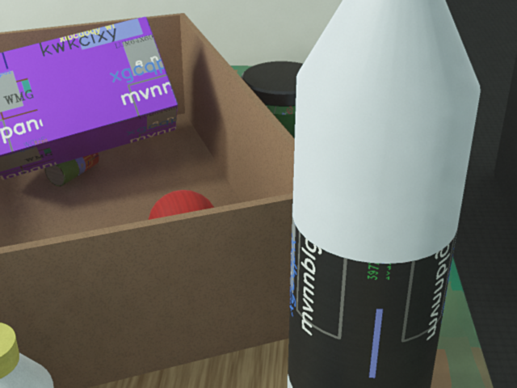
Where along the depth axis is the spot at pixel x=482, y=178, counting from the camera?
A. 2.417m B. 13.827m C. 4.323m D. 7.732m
A

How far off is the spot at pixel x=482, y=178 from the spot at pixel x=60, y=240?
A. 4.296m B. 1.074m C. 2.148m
C

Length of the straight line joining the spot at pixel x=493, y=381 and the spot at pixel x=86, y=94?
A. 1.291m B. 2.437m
A

